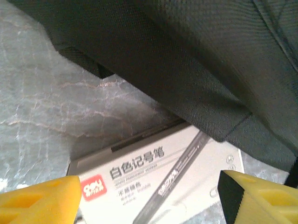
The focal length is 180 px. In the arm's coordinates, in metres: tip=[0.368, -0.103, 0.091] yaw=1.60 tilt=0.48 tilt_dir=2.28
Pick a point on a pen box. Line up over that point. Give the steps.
Pen box: at (139, 173)
Spot straight below the gripper: (125, 149)
Offset right in the image ≈ 0.009 m
Offset up in the image ≈ -0.019 m
Image right, in the arm's axes = (cos(yaw), sin(yaw)) = (cos(1.60), sin(1.60)) = (-0.029, 1.000)
Image up, in the arm's axes = (-sin(yaw), cos(yaw)) = (-1.000, -0.029)
Move = offset right * image right + offset up * image up = 0.009 * (-0.029, 1.000) + (-0.019) * (-1.000, -0.029) = (0.019, 0.010) m
Goal = tip + move = (0.368, -0.103) + (0.019, 0.010) = (0.387, -0.093) m
Length of the move = sqrt(0.019^2 + 0.010^2) = 0.021 m
Already lined up (within 0.02 m)? 0.021 >= 0.02, so no
